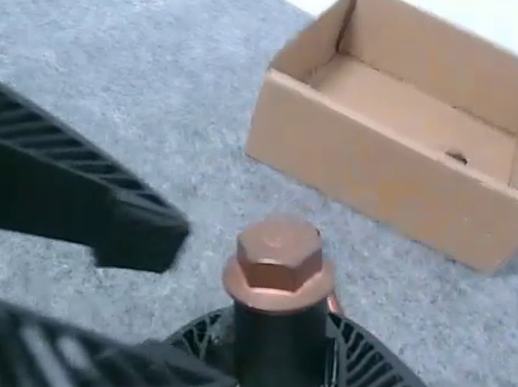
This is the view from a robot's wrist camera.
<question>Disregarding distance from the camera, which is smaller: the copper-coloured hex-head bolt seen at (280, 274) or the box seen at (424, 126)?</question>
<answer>the copper-coloured hex-head bolt</answer>
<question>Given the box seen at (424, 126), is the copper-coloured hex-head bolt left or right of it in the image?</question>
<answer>left</answer>
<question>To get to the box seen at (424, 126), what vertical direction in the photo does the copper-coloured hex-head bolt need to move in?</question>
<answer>up</answer>
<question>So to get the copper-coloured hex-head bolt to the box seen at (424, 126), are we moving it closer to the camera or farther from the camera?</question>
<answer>farther</answer>
